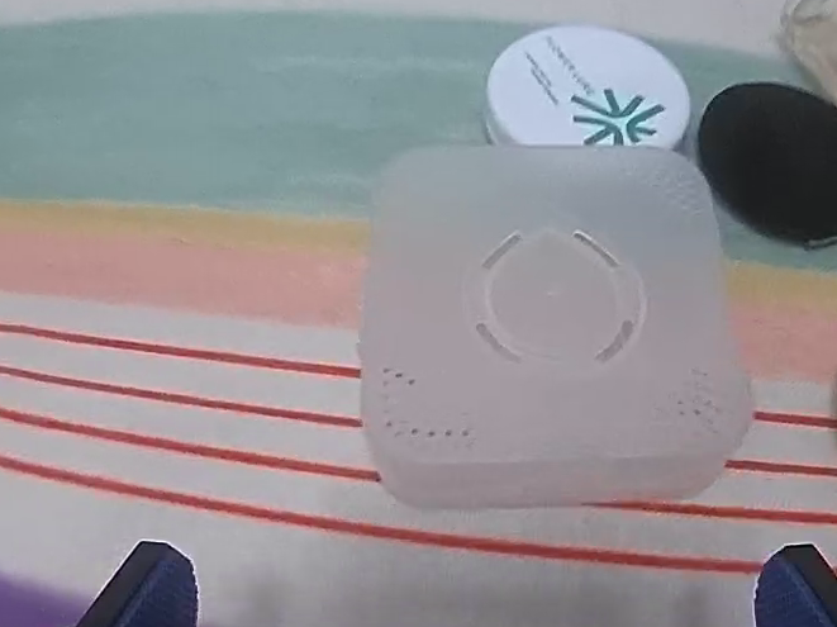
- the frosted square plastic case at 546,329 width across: 8 centimeters
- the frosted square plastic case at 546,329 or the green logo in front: the frosted square plastic case
